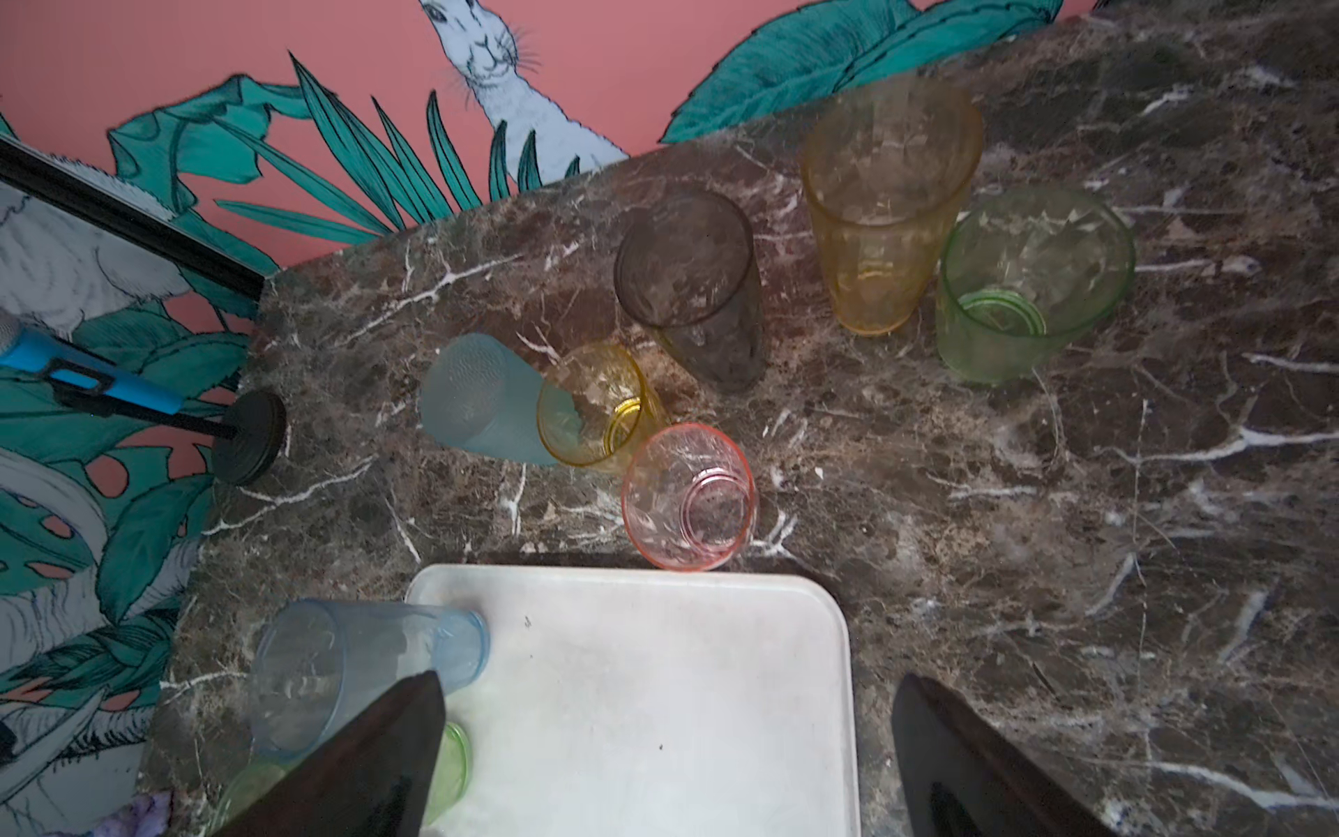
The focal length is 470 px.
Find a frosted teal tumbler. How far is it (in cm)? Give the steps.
Pixel: (481, 388)
Edge pixels: (482, 454), (505, 347)
Size in the image = sqrt((505 - 482)**2 + (454 - 347)**2) = 109 px
Actual size ~ 7.3 cm
Depth = focal length * actual size / size in the image = 470 * 7.3 / 109 = 31.5 cm
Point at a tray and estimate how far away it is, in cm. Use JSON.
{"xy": [653, 713], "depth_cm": 34.2}
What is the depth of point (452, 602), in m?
0.427
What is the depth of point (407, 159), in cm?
51.5
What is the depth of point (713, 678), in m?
0.333
